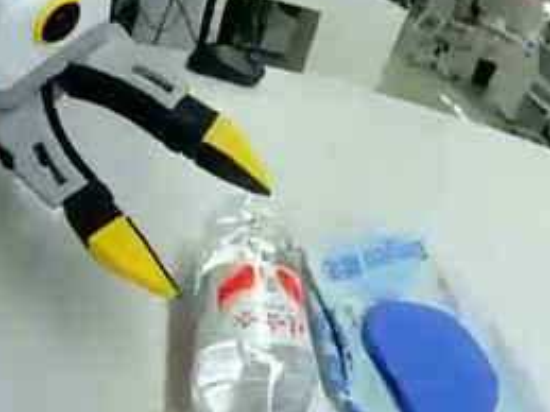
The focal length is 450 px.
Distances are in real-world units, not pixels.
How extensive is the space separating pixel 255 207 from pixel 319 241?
95mm

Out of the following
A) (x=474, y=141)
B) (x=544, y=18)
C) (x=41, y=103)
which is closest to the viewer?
(x=41, y=103)

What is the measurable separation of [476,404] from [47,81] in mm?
305

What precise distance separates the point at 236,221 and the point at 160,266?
0.197 ft

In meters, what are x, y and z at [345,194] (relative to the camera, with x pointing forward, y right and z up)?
(0.413, 0.065, 0.011)

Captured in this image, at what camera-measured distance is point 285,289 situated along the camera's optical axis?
217mm

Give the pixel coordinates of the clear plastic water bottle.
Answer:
(249, 349)

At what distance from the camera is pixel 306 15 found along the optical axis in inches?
80.25

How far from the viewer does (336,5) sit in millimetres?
1896

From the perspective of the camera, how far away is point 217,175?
248 mm

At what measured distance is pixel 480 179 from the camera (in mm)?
543

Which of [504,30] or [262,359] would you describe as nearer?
[262,359]

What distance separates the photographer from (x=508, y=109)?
3.872 meters

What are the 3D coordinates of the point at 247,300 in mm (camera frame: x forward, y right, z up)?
(205, -13, -44)

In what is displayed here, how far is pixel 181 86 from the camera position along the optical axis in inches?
9.54

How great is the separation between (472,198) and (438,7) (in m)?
4.868

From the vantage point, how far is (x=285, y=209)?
368mm

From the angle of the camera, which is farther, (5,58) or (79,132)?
(79,132)
